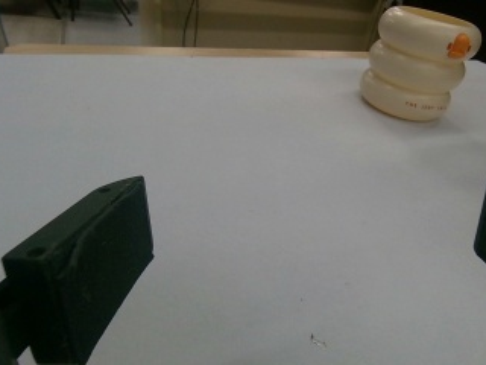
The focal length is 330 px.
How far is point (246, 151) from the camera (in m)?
0.260
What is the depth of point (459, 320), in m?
0.168
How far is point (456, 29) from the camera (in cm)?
30.3
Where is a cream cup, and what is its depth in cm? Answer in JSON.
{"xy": [418, 64], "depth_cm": 32.5}
